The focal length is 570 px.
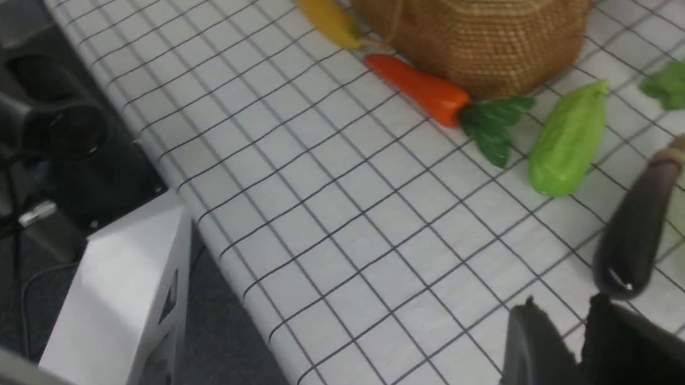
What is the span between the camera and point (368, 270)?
513 mm

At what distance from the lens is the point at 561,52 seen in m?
0.577

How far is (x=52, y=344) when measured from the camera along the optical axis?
57.4 centimetres

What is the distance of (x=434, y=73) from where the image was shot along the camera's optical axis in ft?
2.015

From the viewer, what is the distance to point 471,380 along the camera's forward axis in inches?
17.63

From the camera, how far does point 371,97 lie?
0.630m

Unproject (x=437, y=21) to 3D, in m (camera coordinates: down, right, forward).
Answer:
(-0.163, 0.091, 0.556)

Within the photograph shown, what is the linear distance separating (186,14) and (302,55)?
18.6cm

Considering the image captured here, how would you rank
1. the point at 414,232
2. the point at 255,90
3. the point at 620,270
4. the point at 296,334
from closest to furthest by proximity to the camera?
the point at 620,270
the point at 296,334
the point at 414,232
the point at 255,90

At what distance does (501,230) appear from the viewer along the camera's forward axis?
0.518m

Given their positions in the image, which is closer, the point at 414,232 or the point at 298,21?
the point at 414,232

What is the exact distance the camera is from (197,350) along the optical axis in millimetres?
1315

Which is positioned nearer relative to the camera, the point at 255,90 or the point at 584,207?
the point at 584,207

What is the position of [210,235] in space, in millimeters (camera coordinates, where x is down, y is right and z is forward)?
(42, -129, 556)

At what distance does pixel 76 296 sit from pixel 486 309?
40.2 cm

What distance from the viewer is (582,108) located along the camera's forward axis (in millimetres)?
522

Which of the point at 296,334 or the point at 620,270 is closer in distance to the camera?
the point at 620,270

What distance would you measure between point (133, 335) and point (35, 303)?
111.5 centimetres

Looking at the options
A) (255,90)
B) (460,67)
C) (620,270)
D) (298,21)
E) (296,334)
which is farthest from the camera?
(298,21)

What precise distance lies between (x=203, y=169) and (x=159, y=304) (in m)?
0.148

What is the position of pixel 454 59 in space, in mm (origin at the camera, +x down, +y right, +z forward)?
(-131, 110, 568)

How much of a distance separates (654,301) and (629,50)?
28.6cm

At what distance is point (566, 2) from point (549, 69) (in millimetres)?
83
